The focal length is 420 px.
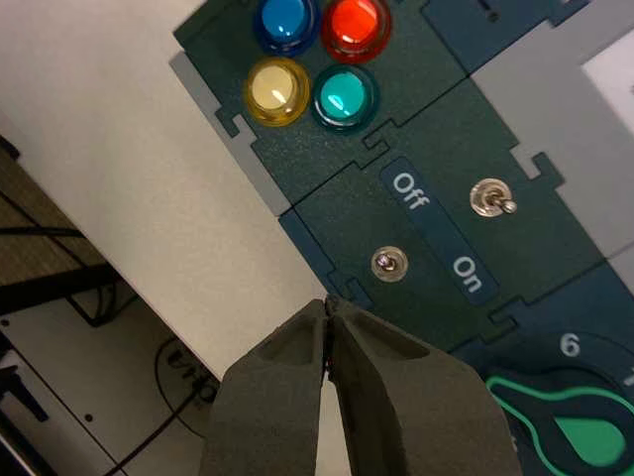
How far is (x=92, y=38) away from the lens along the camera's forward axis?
31.1cm

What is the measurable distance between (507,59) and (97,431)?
0.488 meters

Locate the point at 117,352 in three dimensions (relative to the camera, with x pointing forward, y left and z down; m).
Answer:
(0.535, 0.259, 0.149)

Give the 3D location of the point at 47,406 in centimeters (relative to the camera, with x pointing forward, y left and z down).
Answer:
(41.1, 27.2, 16.9)

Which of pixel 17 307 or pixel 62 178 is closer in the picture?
pixel 62 178

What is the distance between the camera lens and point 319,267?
205mm

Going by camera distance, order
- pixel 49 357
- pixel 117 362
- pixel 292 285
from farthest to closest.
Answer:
pixel 117 362, pixel 49 357, pixel 292 285

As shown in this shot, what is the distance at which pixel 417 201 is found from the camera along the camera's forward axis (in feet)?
0.638

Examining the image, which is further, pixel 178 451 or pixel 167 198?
pixel 178 451

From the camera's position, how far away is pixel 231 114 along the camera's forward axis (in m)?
0.207

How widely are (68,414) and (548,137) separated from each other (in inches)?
19.05

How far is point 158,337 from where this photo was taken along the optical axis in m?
0.616

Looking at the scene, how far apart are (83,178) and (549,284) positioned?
322 millimetres

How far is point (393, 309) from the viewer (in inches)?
7.87

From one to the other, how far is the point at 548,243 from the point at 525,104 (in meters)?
0.061

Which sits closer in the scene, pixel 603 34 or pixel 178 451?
pixel 603 34

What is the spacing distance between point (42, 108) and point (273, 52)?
235 mm

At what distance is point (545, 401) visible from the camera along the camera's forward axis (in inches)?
6.80

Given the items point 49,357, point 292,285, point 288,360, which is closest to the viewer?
point 288,360

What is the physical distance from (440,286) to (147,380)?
0.469 m

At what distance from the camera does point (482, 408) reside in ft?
0.240

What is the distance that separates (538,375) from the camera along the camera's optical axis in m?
0.187

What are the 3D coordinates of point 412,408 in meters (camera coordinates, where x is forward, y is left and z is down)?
(0.073, -0.016, 0.029)
